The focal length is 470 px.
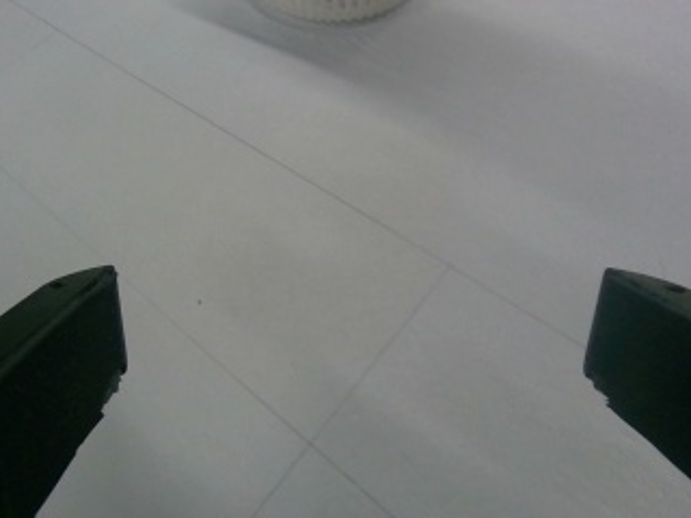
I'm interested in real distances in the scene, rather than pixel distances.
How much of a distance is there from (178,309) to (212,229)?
0.042 meters

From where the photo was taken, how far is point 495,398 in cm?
17.7

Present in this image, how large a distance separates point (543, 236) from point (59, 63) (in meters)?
0.303

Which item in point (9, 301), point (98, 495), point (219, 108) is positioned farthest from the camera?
point (219, 108)

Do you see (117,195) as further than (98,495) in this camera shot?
Yes

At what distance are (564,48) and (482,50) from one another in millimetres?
43

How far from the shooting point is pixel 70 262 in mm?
214

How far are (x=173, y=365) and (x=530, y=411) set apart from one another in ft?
0.453

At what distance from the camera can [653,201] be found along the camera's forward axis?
0.698 feet

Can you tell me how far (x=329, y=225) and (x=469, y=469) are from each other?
0.113 m

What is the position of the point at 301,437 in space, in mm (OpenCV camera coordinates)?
(-17, 66, 173)

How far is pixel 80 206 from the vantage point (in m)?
0.230

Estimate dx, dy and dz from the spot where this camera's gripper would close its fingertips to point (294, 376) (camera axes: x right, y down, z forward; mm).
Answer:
(-20, 40, 71)

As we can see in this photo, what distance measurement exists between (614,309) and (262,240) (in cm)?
15.4

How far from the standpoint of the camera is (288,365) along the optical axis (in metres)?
0.186

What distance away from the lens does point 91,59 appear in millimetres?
287

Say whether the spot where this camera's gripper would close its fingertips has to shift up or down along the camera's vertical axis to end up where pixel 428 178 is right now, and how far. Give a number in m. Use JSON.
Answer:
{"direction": "up", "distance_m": 0.045}

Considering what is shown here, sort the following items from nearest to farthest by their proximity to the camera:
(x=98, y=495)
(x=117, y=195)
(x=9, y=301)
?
(x=98, y=495) → (x=9, y=301) → (x=117, y=195)

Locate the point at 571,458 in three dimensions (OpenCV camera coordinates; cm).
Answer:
(7.7, 6.8, 16.6)

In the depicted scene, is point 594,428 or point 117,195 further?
point 117,195

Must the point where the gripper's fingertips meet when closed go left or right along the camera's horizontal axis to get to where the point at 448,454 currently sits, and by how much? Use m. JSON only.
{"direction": "right", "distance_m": 0.036}

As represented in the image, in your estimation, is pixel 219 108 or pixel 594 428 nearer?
pixel 594 428

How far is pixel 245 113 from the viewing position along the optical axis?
254 millimetres

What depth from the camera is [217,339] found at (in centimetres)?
19.3

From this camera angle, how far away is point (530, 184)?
0.221m

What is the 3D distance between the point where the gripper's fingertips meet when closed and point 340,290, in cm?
8.8

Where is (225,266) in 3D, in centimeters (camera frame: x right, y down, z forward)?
(-5.4, 0.3, 20.9)
